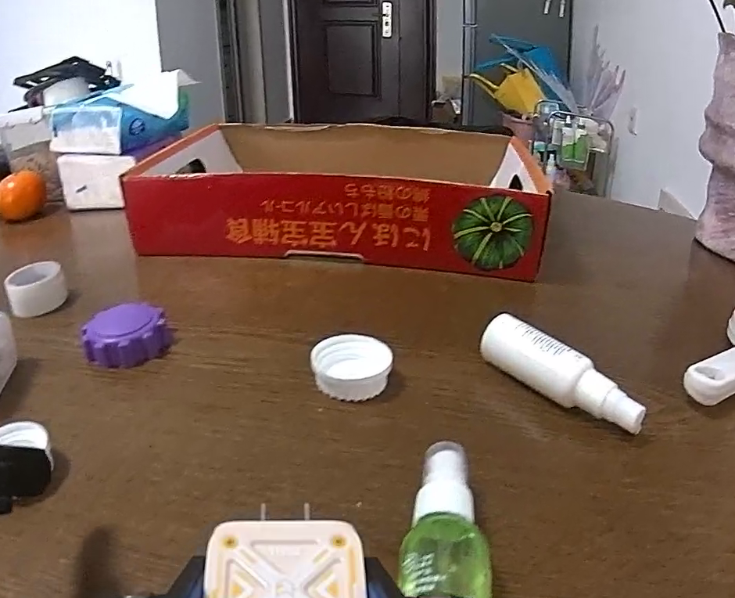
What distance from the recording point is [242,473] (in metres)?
0.24

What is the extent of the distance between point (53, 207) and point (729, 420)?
0.70 metres

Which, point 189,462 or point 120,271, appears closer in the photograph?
point 189,462

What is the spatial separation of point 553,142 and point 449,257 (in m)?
1.76

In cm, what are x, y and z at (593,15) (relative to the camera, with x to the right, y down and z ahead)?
(104.0, -133.5, 228.7)

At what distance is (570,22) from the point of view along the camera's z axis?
2.72 metres

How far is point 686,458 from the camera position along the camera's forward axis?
26.7cm

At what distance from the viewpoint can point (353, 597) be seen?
0.359ft

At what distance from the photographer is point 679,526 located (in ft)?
0.74

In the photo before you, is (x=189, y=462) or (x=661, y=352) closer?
(x=189, y=462)

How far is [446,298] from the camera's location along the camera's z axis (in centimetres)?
40.4

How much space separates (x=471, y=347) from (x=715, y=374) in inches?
6.11

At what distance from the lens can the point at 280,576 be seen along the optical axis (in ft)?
0.37

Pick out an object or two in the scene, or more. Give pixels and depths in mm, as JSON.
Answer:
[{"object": "white plug adapter", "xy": [285, 593], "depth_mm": 108}, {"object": "green spray bottle", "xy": [444, 558], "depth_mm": 172}, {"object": "bench", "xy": [636, 534], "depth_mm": 220}]

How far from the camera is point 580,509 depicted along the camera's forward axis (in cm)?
23.4

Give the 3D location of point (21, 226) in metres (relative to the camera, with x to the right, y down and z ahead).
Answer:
(-0.379, -0.100, 0.569)

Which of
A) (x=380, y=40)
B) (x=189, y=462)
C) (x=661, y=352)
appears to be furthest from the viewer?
(x=380, y=40)

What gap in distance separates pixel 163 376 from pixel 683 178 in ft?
4.80
